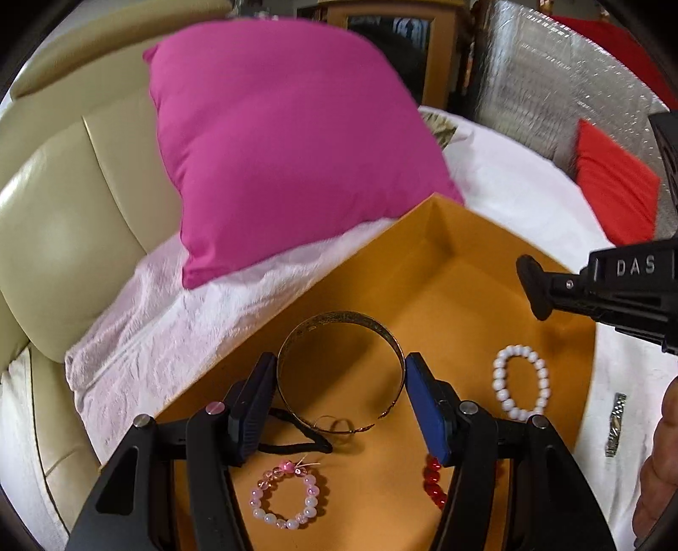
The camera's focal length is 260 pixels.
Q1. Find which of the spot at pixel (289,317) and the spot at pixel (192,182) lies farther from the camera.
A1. The spot at pixel (192,182) is further away.

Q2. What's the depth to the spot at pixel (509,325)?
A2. Close to 203 millimeters.

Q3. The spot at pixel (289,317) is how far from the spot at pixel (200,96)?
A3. 223 millimeters or so.

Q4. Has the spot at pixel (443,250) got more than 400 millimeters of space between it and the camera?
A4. No

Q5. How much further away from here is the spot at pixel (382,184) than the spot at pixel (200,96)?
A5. 89 millimeters.

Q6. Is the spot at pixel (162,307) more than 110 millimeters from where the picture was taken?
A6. Yes

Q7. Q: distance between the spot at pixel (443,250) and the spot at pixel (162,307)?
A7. approx 304 millimeters

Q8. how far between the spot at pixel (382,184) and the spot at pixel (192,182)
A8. 188 millimeters or so.

